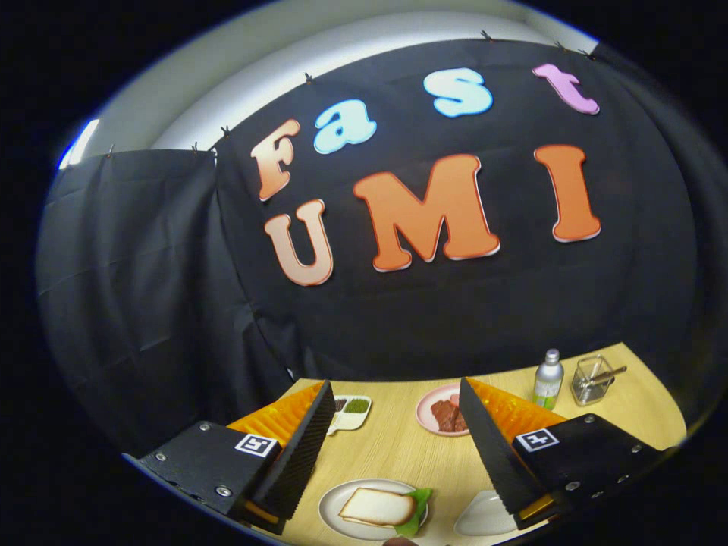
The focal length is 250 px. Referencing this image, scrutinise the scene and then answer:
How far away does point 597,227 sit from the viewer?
0.424 m

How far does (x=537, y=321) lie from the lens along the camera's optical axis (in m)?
0.553

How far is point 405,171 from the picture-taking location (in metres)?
0.644

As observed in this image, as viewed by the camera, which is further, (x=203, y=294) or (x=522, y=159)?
(x=203, y=294)

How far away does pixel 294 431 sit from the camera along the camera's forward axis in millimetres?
87

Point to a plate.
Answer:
[332, 507]

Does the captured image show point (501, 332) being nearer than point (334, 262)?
Yes

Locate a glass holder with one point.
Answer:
[587, 376]

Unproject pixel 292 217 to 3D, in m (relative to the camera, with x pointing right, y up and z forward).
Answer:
(-0.268, 0.235, 0.877)

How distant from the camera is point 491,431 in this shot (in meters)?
0.075

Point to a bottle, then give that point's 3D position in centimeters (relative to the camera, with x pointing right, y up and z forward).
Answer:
(548, 378), at (32.8, -22.1, 31.9)

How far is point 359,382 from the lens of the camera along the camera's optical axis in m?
0.761

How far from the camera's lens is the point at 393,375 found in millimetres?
830

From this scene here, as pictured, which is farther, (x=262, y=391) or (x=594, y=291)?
(x=262, y=391)

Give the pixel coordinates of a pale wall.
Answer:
(268, 68)

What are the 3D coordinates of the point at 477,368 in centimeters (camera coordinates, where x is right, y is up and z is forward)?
(34.7, -34.5, 66.4)

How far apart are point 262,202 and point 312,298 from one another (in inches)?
20.01

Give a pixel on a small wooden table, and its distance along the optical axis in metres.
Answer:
(396, 456), 0.386 metres

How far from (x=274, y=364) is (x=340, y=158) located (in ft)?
3.405

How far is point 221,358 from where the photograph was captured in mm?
925

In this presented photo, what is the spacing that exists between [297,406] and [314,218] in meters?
0.774

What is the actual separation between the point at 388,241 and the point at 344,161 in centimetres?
33.5
